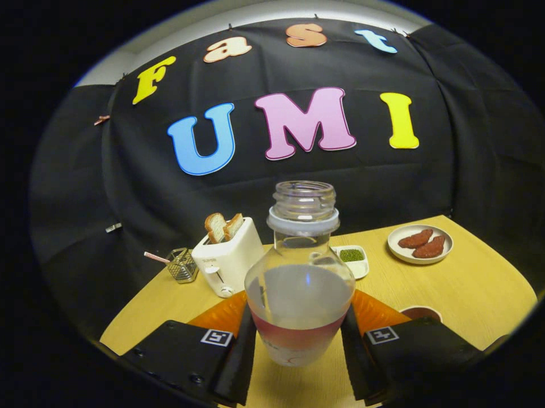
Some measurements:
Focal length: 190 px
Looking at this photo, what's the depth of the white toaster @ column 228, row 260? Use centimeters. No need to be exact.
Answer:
36
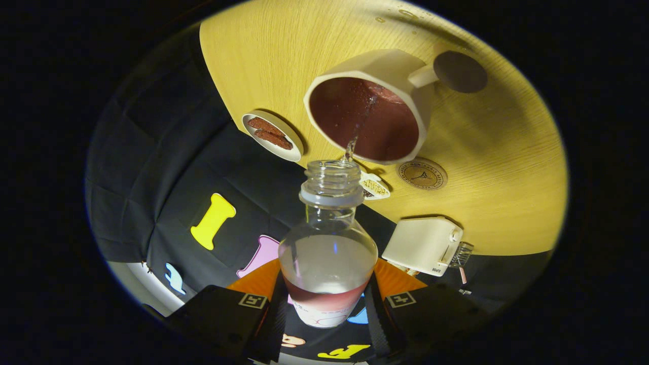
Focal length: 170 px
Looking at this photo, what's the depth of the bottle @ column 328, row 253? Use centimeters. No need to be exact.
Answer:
9
